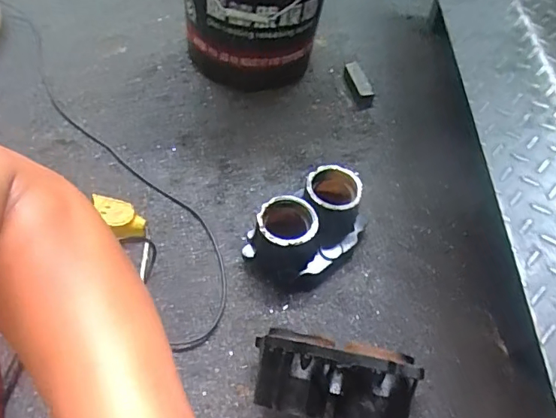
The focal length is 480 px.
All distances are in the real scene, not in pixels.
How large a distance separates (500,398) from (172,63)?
34.34 inches

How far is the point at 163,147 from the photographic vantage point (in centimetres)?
96.1

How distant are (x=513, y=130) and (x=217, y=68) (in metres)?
0.568

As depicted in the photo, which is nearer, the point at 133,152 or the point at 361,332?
the point at 361,332

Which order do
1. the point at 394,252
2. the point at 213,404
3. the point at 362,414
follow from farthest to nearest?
the point at 394,252, the point at 213,404, the point at 362,414

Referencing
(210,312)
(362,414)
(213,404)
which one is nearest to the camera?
(362,414)

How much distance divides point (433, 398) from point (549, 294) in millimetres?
258

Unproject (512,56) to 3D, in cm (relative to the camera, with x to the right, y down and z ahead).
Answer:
(32.0, -20.8, 66.3)

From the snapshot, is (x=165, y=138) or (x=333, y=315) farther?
(x=165, y=138)

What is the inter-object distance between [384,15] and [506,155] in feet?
2.125

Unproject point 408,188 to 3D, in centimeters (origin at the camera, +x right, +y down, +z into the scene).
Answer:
(23.5, -3.7, 87.4)

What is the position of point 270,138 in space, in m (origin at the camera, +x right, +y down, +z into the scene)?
(-0.014, -0.135, 0.934)

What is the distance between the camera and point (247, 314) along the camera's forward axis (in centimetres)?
70.7

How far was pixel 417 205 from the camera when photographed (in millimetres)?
855

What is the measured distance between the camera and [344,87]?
96.3cm

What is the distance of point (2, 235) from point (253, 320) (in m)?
0.481

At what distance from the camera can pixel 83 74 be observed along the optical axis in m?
1.052

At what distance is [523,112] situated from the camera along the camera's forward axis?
0.601 metres

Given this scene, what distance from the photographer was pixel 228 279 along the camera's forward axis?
0.732 meters

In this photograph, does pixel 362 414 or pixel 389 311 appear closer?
pixel 362 414

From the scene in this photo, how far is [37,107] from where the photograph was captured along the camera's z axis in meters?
0.941

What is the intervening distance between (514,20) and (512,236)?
371mm

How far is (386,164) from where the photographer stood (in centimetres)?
90.5
